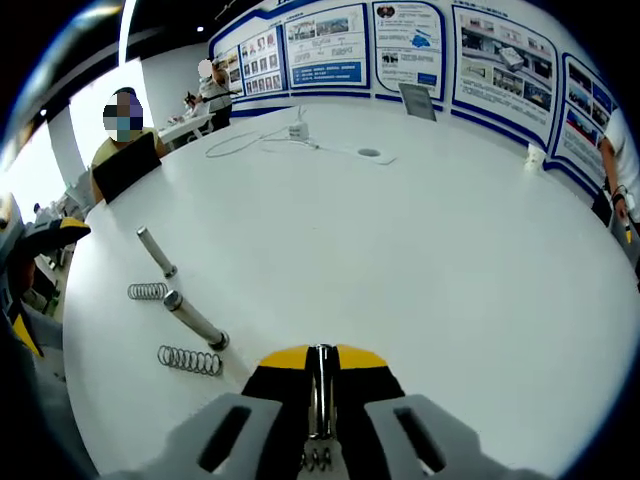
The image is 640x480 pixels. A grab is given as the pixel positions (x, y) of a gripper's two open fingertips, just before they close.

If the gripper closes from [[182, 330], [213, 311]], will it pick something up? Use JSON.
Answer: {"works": true}

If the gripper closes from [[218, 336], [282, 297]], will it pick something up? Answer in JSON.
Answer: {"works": false, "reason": "finger_hits_object"}

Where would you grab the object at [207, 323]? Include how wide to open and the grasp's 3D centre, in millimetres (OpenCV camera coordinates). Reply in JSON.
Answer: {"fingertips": [[184, 346], [215, 306]], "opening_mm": 34, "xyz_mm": [-75, 48, 105]}

